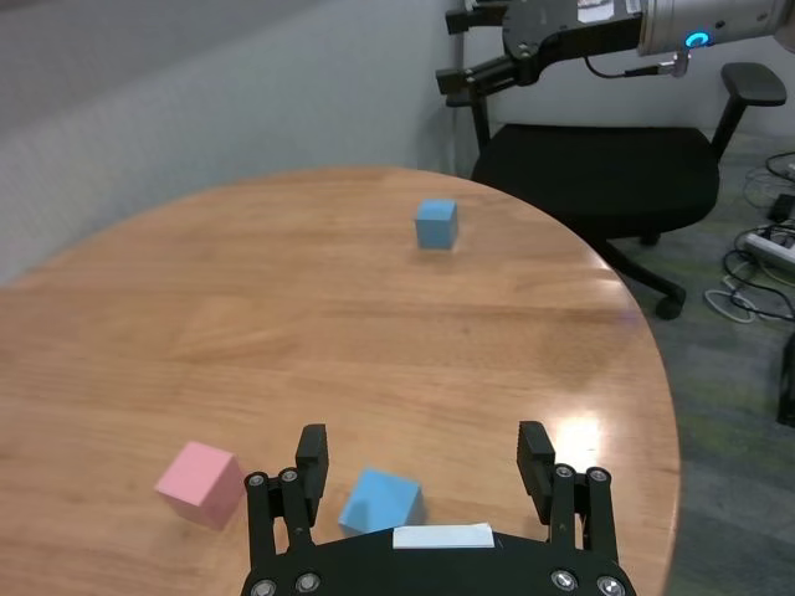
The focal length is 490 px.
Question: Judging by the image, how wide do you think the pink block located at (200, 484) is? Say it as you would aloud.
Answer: four centimetres

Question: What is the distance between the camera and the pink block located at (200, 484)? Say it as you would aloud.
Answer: twenty-four centimetres

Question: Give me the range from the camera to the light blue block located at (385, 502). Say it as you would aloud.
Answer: twenty-two centimetres

